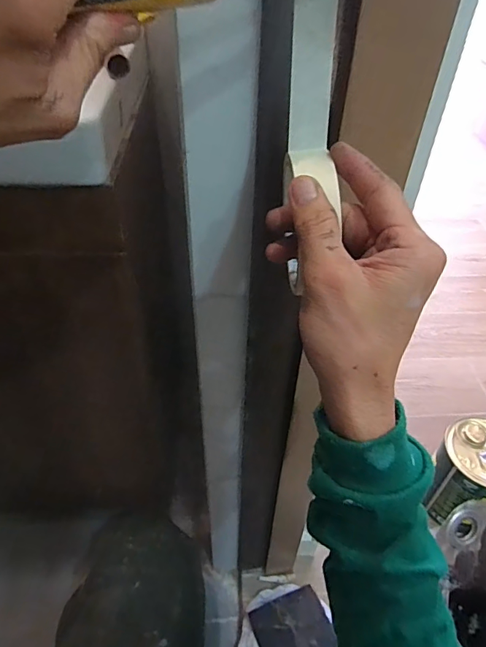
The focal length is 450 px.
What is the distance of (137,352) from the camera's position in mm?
645

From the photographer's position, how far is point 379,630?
27.1cm

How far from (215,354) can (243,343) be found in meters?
0.032

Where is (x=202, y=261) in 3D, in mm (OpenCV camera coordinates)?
(-36, -54, 393)

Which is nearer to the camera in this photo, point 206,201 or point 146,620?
point 206,201

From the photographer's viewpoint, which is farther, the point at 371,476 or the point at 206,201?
the point at 206,201

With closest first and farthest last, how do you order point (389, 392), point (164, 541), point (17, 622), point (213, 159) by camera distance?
point (389, 392) < point (213, 159) < point (164, 541) < point (17, 622)

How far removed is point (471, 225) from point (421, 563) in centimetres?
206.9

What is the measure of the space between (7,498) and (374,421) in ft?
3.171

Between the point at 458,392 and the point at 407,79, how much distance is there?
1142 mm

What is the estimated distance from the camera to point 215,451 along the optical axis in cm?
60.9

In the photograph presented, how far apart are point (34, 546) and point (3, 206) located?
2.456ft

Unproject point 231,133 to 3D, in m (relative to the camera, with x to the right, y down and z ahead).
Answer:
(-0.008, -0.134, 0.319)

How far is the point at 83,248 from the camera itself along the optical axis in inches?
21.72

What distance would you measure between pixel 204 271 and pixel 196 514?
31.58 inches

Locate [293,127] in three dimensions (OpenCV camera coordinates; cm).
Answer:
(3.1, -12.0, 27.5)

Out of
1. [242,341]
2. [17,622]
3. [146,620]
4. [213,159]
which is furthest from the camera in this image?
[17,622]

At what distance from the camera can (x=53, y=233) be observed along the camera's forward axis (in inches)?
21.05

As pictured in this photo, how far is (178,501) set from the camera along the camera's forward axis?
1022 millimetres

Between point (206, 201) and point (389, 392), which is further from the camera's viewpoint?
point (206, 201)

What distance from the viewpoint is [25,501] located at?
0.946 metres

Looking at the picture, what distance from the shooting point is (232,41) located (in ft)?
0.919

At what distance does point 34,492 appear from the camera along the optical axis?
0.943 m
